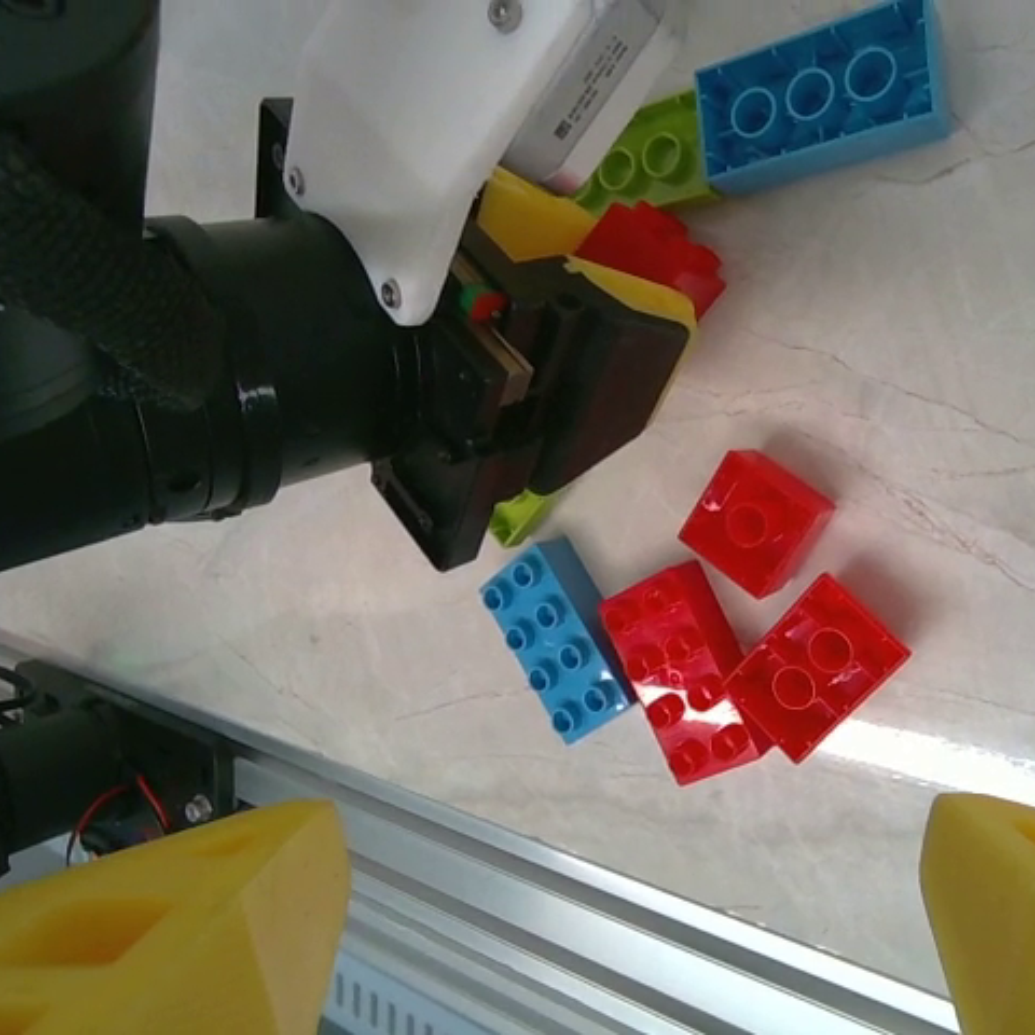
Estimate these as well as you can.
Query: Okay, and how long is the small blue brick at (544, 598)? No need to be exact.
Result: 0.06 m.
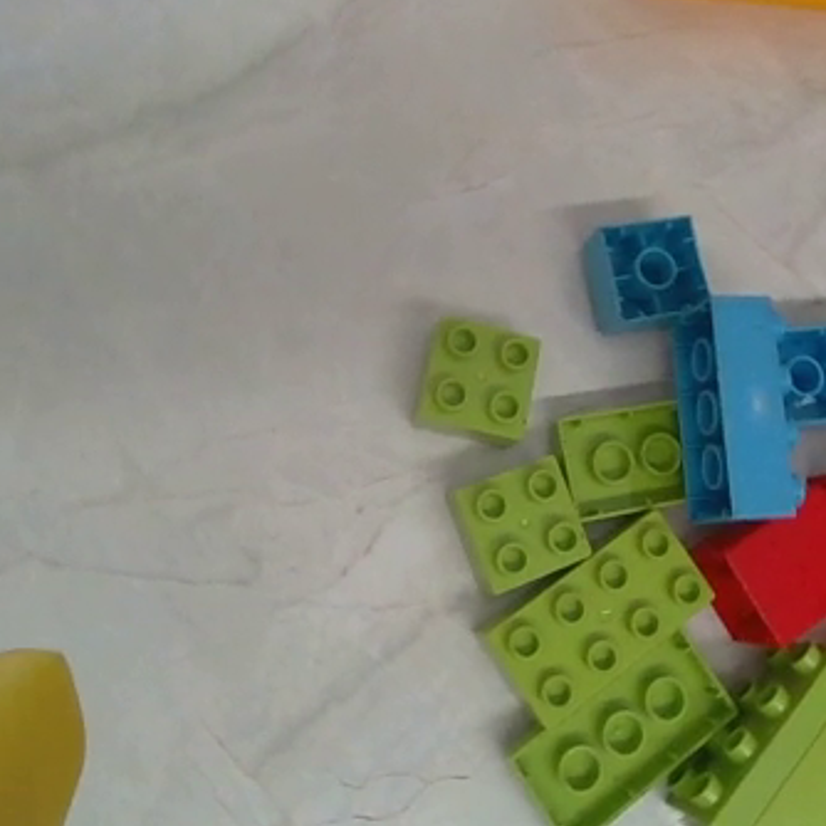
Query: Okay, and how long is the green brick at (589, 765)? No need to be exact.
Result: 0.06 m.
